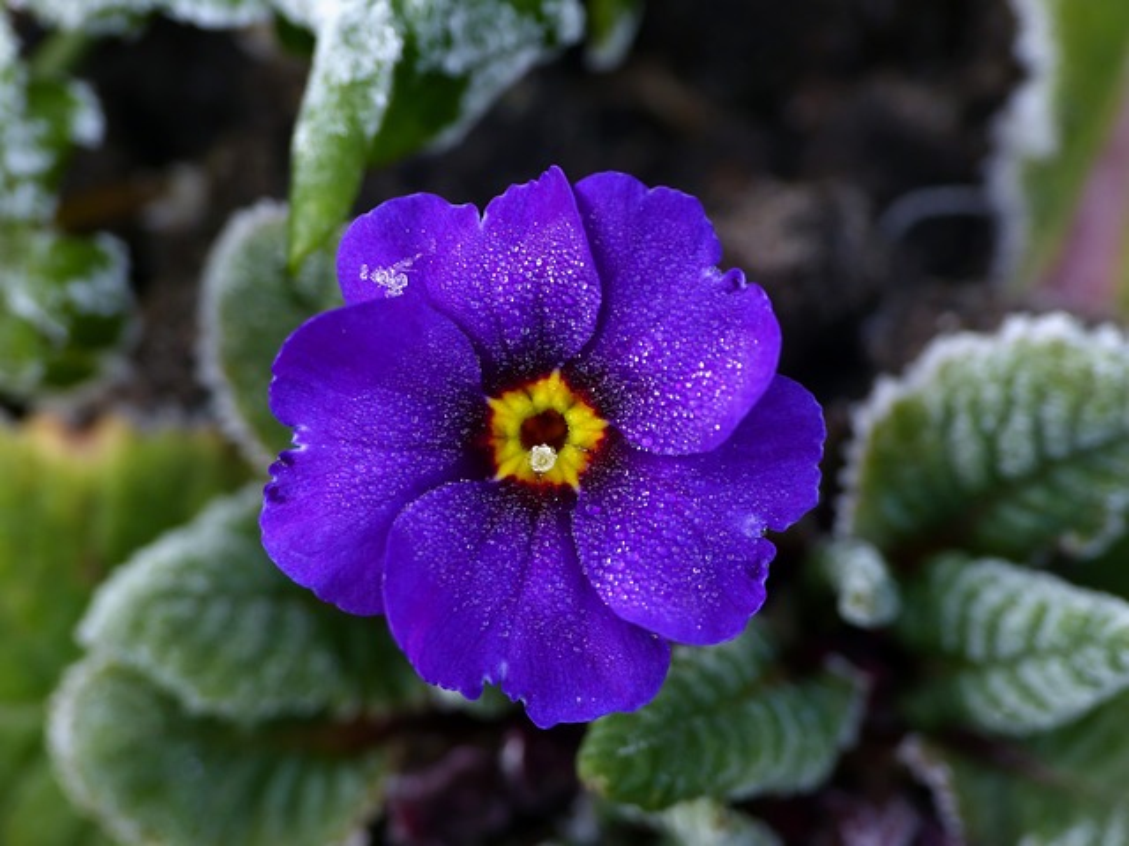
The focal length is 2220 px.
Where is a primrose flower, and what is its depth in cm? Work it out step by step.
Pixel: (542, 443)
Edge pixels: (272, 385), (812, 501)
Span in pixels = √((812 − 272)² + (501 − 385)²) = 552 px
True span ≈ 3.6 cm
Distance from the camera = focal length × true span ÷ span in pixels = 2220 × 3.6 ÷ 552 = 14.5 cm
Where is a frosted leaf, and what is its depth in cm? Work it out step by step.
Pixel: (239, 628)
Edge pixels: (108, 582), (422, 695)
Span in pixels = √((422 − 108)² + (695 − 582)²) = 334 px
True span ≈ 2.8 cm
Distance from the camera = focal length × true span ÷ span in pixels = 2220 × 2.8 ÷ 334 = 18.6 cm
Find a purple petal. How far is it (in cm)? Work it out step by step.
Pixel: (364, 439)
Edge pixels: (311, 587), (413, 302)
Span in pixels = √((413 − 311)² + (587 − 302)²) = 303 px
True span ≈ 2.0 cm
Distance from the camera = focal length × true span ÷ span in pixels = 2220 × 2.0 ÷ 303 = 14.7 cm
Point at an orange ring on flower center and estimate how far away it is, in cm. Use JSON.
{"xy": [544, 432], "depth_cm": 15.4}
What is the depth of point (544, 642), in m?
0.15
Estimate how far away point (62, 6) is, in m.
0.18
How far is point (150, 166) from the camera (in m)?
0.25
